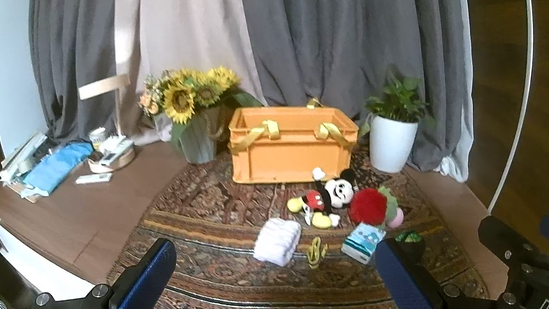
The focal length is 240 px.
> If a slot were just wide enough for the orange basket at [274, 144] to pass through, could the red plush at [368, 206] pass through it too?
yes
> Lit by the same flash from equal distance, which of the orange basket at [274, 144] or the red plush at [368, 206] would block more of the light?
the orange basket
